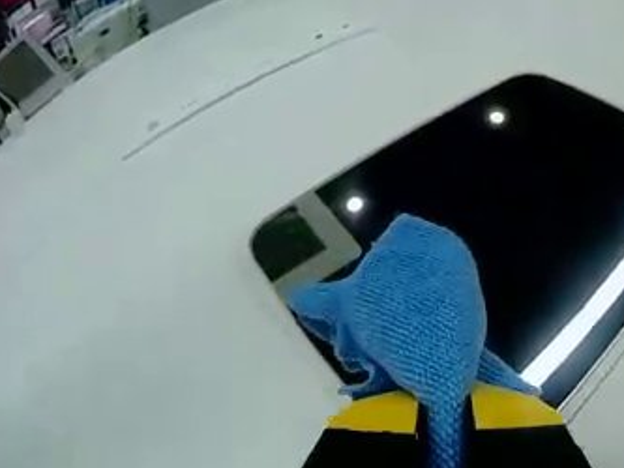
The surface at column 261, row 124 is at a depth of 298 mm.
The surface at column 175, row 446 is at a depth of 150 mm.
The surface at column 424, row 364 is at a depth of 99 mm.
